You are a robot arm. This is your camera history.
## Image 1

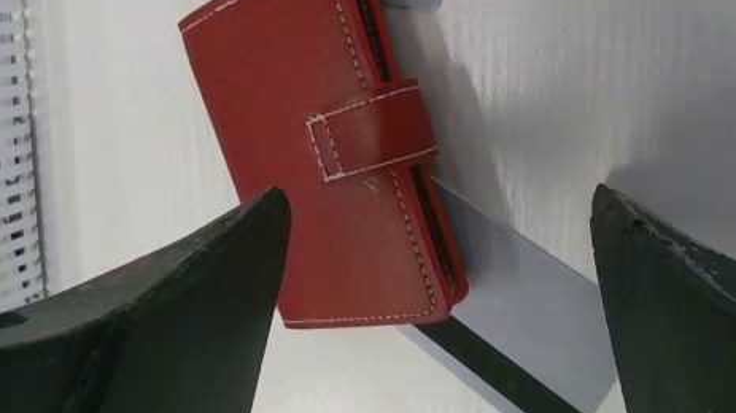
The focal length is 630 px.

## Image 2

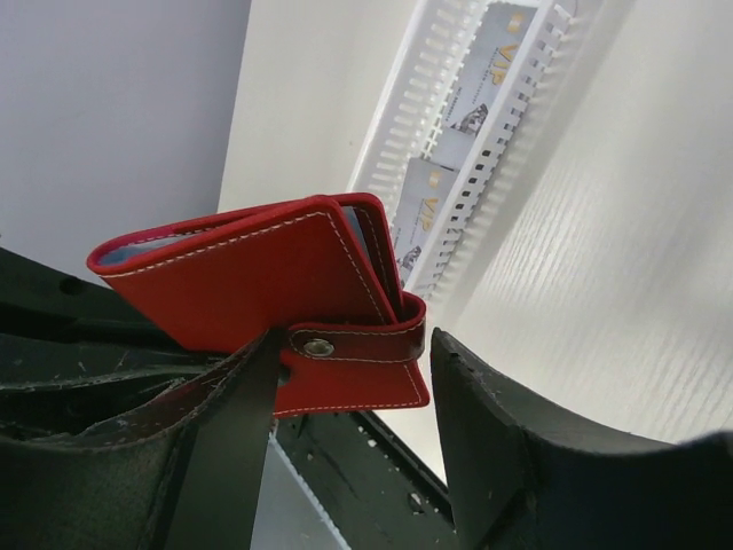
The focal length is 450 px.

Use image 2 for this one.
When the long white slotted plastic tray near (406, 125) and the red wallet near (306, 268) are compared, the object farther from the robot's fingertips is the long white slotted plastic tray.
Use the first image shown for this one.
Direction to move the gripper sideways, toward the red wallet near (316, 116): left.
